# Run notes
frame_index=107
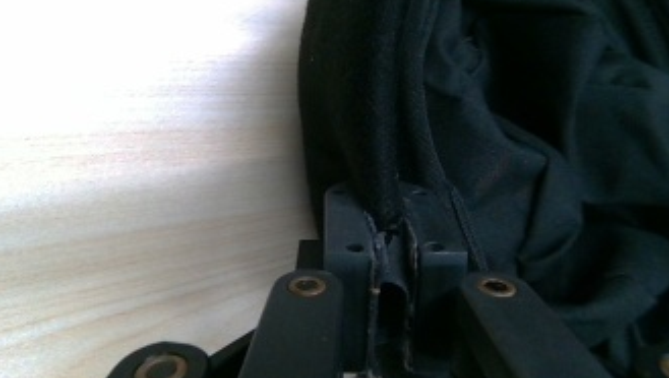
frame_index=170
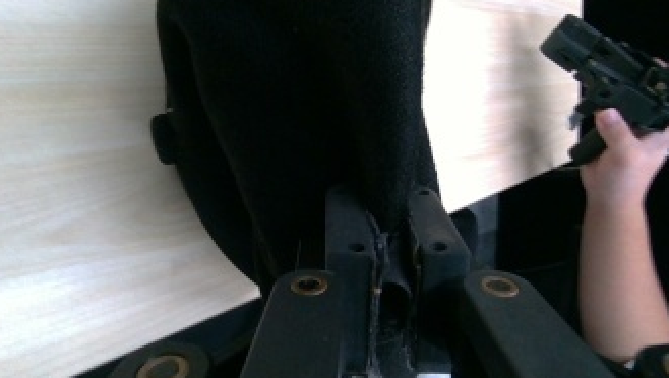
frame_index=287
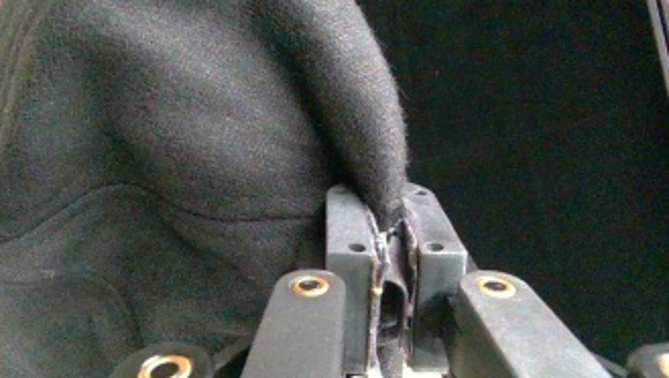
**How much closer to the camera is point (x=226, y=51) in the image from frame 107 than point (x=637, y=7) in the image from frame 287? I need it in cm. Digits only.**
88.4

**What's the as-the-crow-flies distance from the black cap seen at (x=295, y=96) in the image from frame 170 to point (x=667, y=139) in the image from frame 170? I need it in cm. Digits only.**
41.7

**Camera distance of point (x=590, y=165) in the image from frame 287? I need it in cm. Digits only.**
114.6

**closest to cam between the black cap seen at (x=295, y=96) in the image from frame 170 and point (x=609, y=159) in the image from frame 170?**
black cap seen at (x=295, y=96) in the image from frame 170

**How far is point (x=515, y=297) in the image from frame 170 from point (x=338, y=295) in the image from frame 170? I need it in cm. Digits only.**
2.8

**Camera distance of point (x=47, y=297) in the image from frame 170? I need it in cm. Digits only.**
20.6

